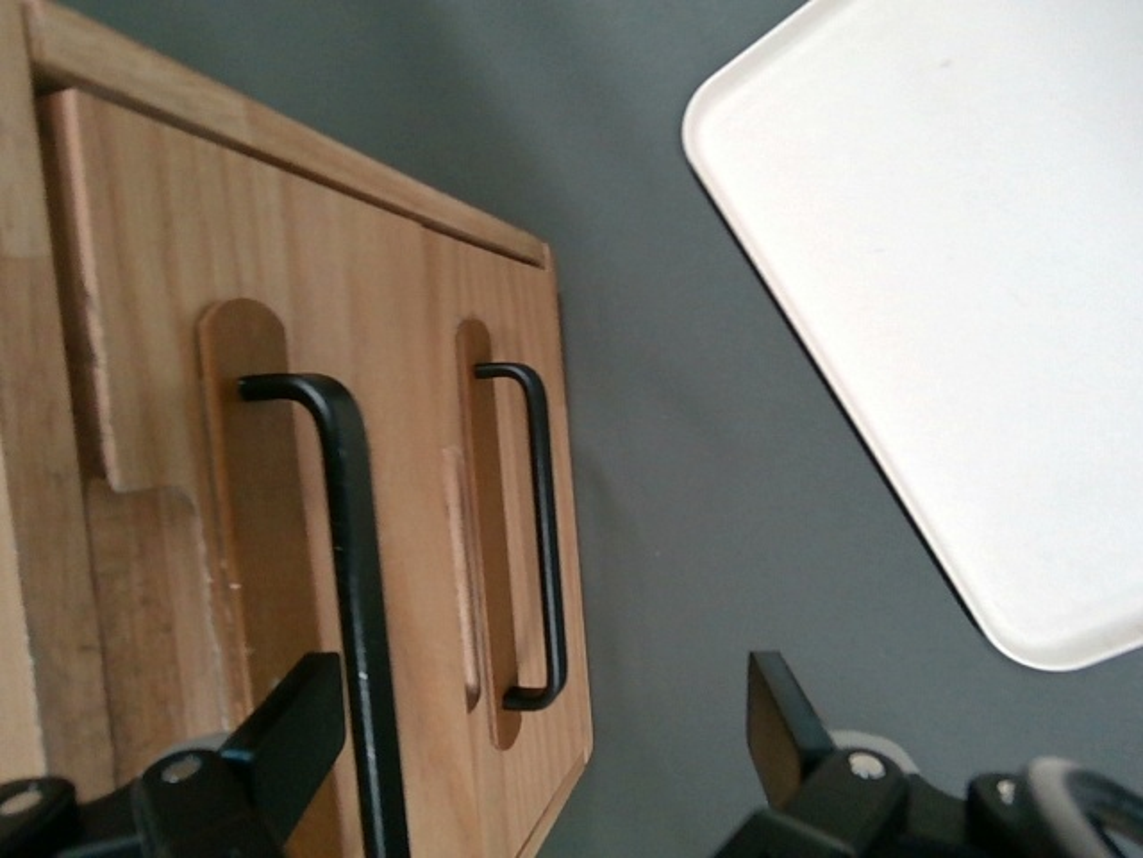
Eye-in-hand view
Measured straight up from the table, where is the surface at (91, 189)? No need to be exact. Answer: about 313mm
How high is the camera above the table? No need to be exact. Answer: about 429mm
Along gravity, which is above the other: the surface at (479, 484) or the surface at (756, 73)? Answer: the surface at (479, 484)
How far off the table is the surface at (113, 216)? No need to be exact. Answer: about 308mm
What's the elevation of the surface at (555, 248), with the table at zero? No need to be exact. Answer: about 0mm
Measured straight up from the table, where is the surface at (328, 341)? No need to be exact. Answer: about 236mm
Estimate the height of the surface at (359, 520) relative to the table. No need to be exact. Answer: about 274mm
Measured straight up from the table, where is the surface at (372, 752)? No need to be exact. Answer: about 280mm
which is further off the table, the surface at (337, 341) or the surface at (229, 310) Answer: the surface at (229, 310)
